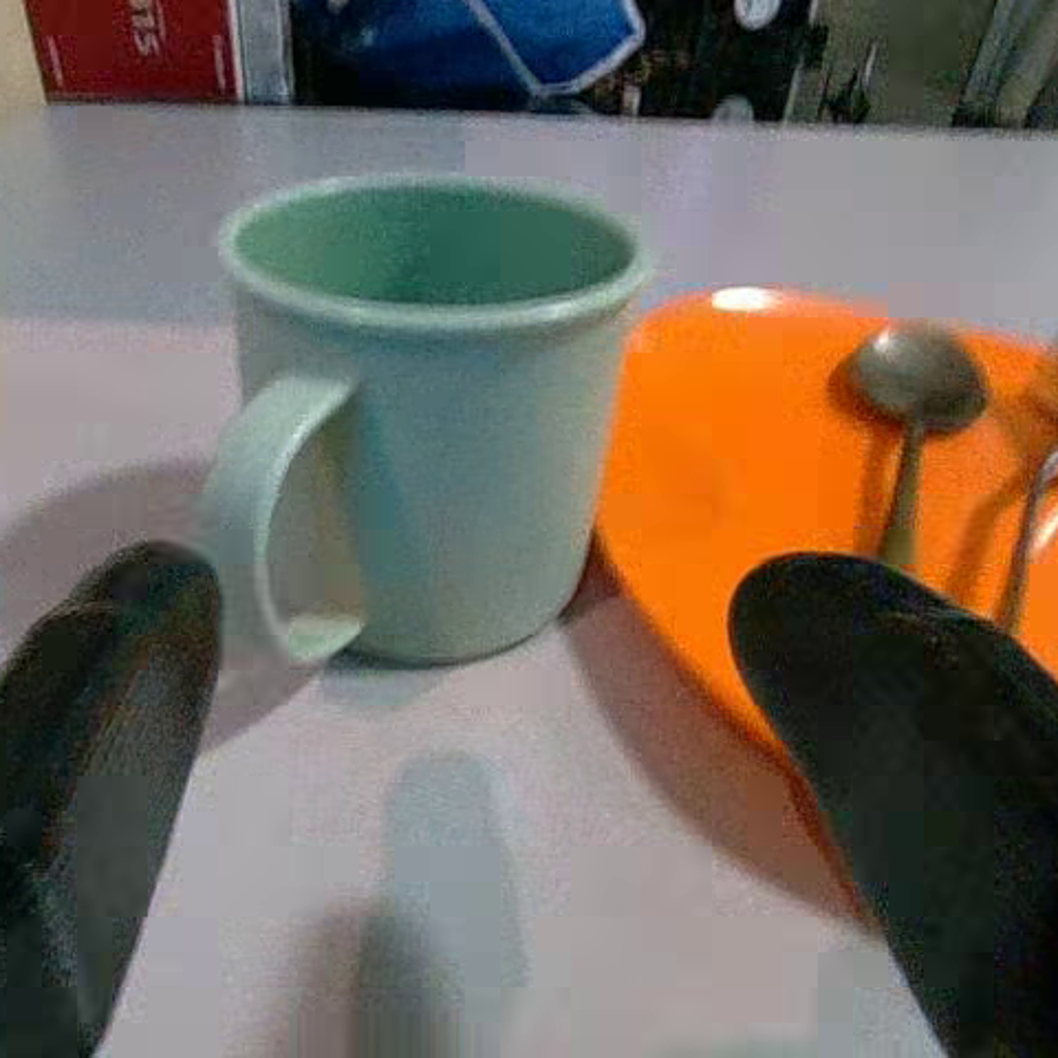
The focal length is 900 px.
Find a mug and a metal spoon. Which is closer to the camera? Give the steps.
Mug: at (397, 505), depth ≈ 16.2 cm
Metal spoon: at (911, 369), depth ≈ 27.2 cm
Depths: 16.2 < 27.2
Answer: mug
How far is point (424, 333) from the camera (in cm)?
14.1
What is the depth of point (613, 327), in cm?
15.9
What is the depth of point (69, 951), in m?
0.061
